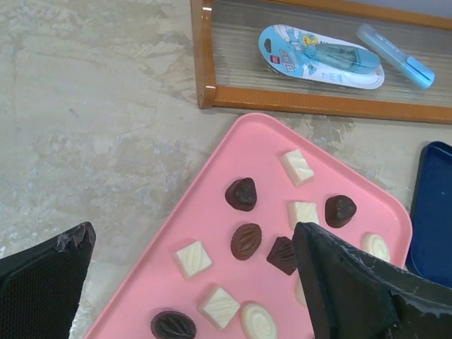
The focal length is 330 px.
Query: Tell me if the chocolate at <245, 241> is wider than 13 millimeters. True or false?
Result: True
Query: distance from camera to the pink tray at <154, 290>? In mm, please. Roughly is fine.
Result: ~275 millimeters
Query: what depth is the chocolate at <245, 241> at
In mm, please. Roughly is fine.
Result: ~297 millimeters
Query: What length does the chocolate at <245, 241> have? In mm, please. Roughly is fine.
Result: ~35 millimeters
